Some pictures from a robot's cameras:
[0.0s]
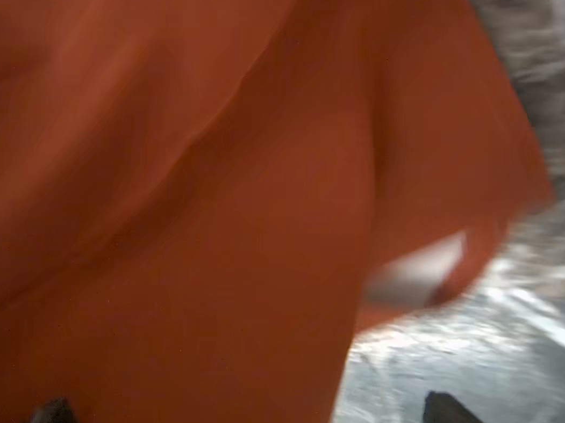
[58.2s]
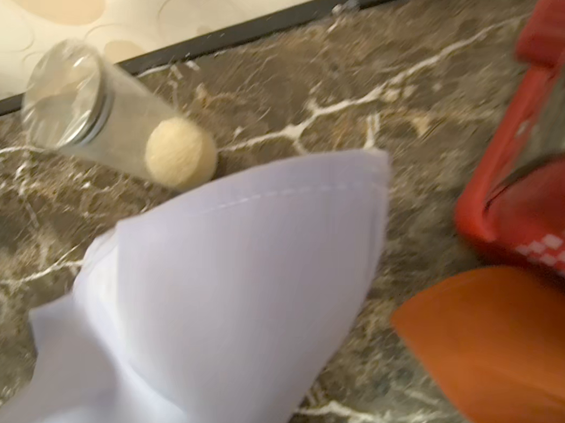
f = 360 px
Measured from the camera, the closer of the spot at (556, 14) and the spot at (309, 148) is the spot at (556, 14).
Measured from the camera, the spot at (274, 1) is 15 inches away.
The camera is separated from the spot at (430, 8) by 12 inches.
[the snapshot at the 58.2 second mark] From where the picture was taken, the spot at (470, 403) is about 10 inches away.
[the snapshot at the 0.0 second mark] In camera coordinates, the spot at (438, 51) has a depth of 6 inches.
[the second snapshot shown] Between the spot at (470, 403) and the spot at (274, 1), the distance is 14 inches.
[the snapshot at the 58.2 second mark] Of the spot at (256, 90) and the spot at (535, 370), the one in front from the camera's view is the spot at (535, 370).
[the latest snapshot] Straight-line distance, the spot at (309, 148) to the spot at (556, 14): 7 inches.
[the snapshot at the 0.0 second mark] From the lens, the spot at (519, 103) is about 5 inches away.
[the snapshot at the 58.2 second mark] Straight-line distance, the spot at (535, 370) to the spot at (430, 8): 10 inches.
